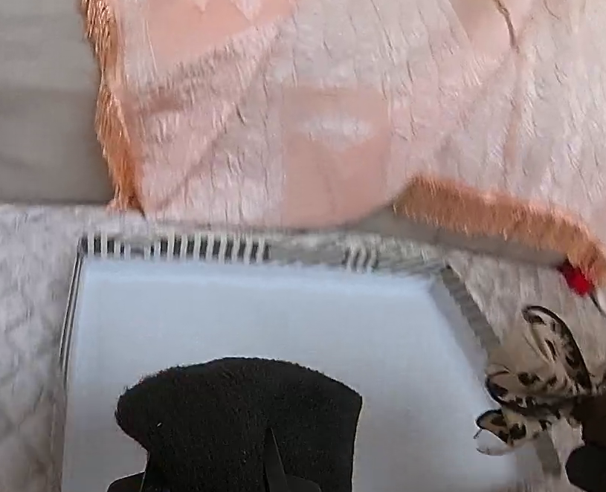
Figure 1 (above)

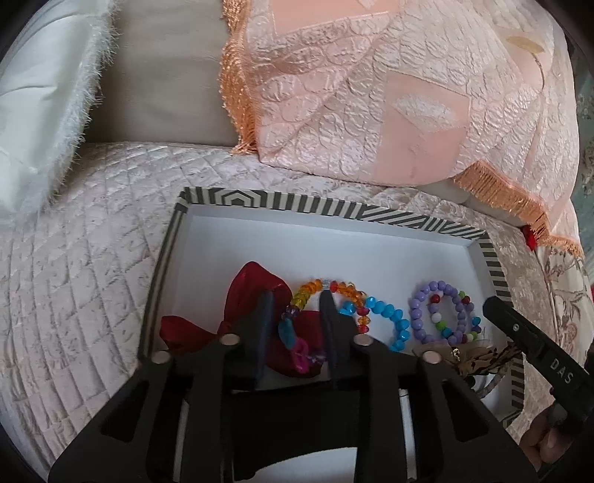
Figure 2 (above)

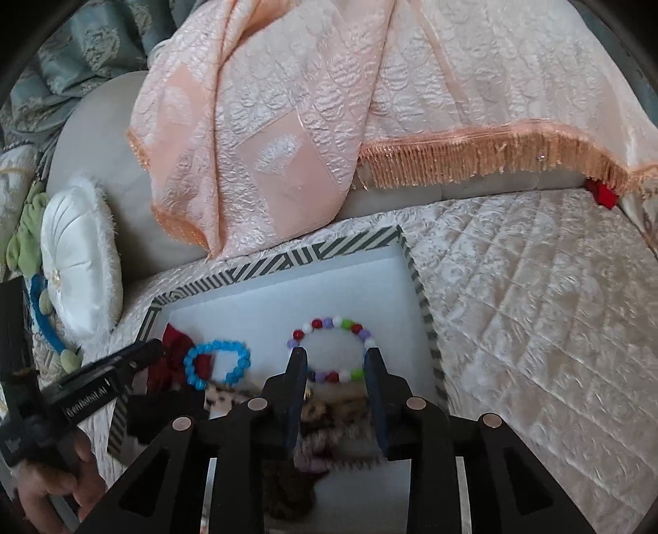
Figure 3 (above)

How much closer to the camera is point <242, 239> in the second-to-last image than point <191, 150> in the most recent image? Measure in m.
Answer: 0.067 m
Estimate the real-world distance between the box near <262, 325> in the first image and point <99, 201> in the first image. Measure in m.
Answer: 0.237 m
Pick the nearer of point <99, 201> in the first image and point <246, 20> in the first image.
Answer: point <246, 20> in the first image
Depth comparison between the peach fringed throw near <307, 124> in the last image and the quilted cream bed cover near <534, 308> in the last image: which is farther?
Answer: the peach fringed throw
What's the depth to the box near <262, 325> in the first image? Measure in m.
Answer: 0.339 m
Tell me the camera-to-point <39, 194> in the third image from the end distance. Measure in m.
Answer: 0.431 m
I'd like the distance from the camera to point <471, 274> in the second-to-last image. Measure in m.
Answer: 0.214 m
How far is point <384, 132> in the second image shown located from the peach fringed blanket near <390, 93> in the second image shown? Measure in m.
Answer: 0.047 m
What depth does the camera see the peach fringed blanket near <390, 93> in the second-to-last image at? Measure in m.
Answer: 0.187 m
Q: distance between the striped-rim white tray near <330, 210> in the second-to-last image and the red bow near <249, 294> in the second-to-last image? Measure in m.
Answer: 0.101 m
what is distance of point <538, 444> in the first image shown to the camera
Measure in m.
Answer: 0.293 m
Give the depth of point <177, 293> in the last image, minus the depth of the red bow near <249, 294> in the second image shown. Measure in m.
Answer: 0.164 m
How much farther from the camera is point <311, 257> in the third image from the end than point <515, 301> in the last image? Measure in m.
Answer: 0.223 m
